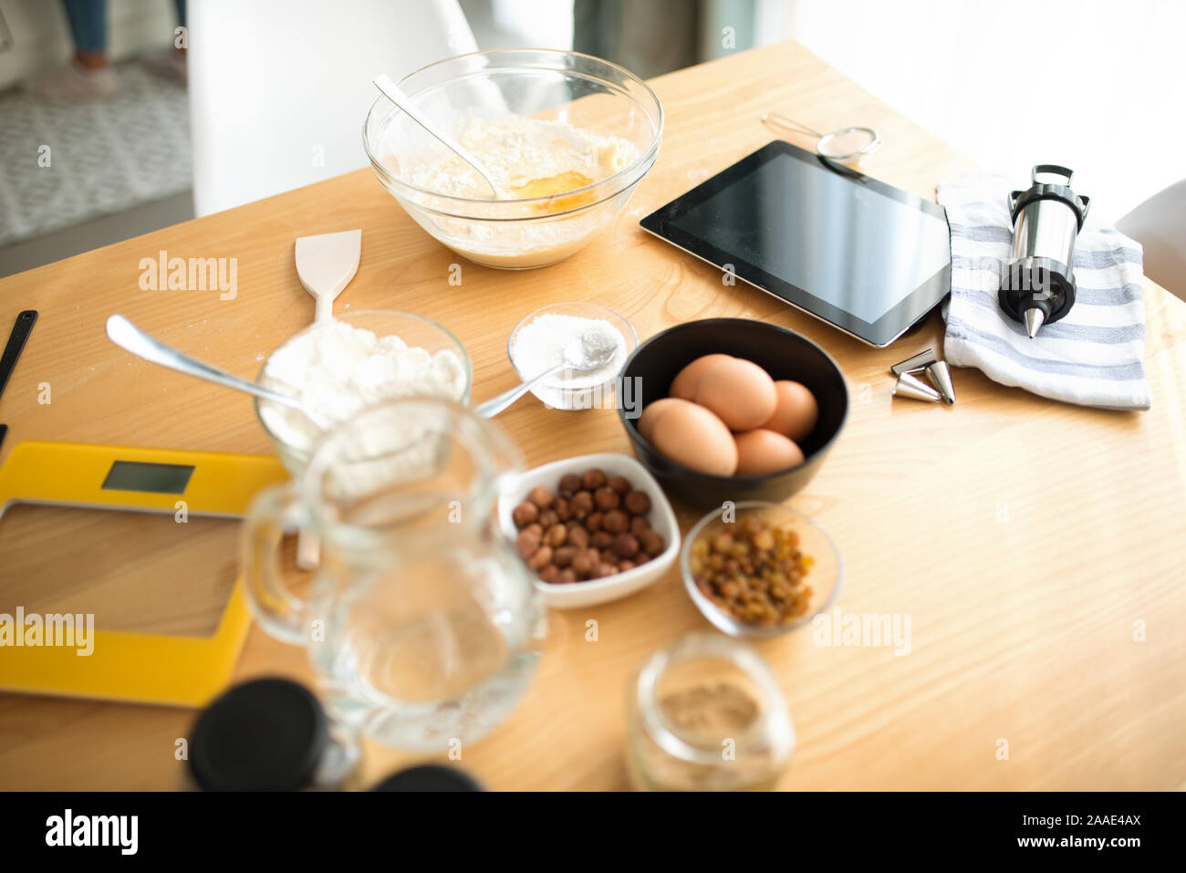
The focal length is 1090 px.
The black bowl at (754,348) is approximately fourteen centimetres in width.
Side to side, the width of the glass bowl of flour at (525,146) is about twenty-three centimetres.
Edge to edge, the glass pitcher at (403,576) spans seventeen centimetres.
The distance of the black digital tablet at (817,240) from the glass pitcher at (403,576) is about forty-two centimetres.
Looking at the striped kitchen towel at (1063,344) and the glass bowl of flour at (525,146), what sits nearer the lens is the striped kitchen towel.
The actual distance between the striped kitchen towel at (1063,344) and the black bowl at (754,348) is close to twenty-two centimetres.
